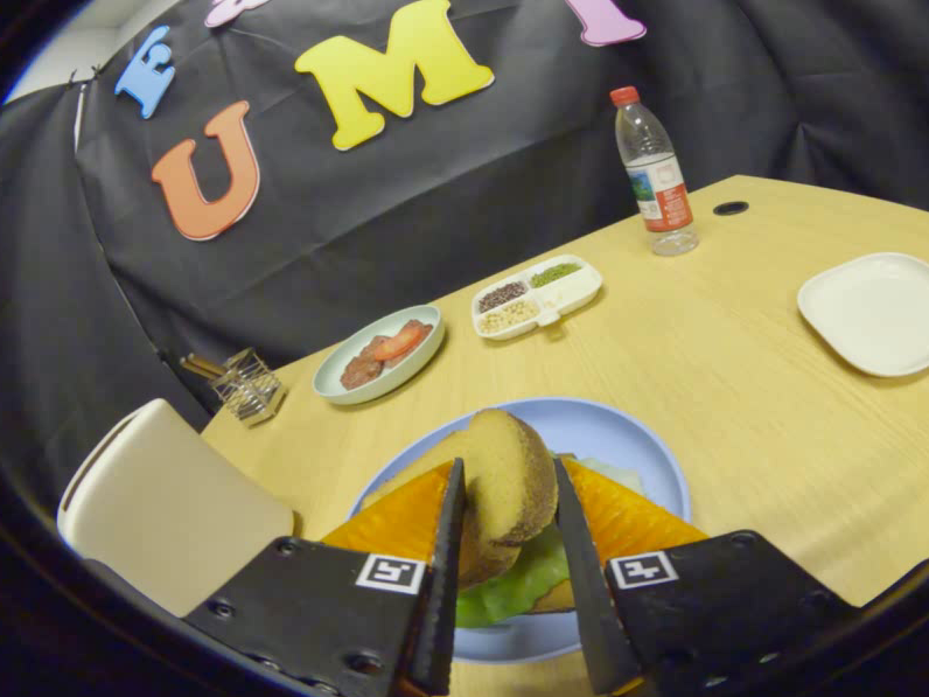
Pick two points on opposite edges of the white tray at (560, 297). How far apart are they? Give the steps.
True size ≈ 17.2 cm
Edge pixels: (473, 326), (594, 269)
Apparent size = √((594 − 473)² + (326 − 269)²) = 134 px
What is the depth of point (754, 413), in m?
0.180
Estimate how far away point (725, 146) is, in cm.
72.9
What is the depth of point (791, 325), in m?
0.235
